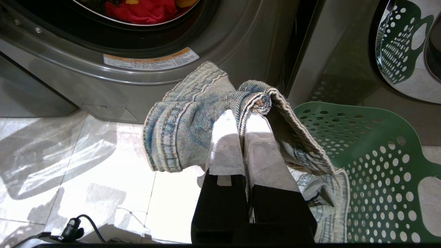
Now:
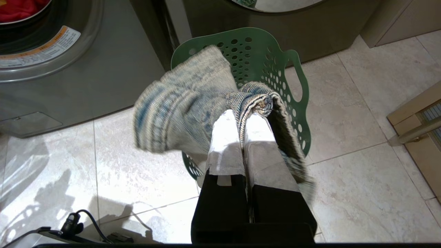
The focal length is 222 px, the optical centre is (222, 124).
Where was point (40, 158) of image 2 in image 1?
[108, 146]
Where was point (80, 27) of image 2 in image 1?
[202, 53]
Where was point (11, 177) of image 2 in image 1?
[79, 153]
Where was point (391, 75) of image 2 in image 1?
out of view
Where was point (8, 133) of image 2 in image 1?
[89, 112]
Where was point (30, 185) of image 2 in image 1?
[92, 168]
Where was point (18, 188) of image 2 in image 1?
[81, 167]
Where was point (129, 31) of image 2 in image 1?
[249, 70]
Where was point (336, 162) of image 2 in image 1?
out of view
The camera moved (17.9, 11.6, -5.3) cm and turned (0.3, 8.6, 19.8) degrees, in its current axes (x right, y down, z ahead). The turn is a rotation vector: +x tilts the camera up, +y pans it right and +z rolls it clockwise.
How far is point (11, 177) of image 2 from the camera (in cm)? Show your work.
Same point in image 1: (79, 153)
Lens distortion: too large to triangulate
Depth by eye ≈ 77.2 cm
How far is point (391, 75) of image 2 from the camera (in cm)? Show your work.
Same point in image 1: out of view, so can't triangulate
Depth by eye ≈ 83.9 cm
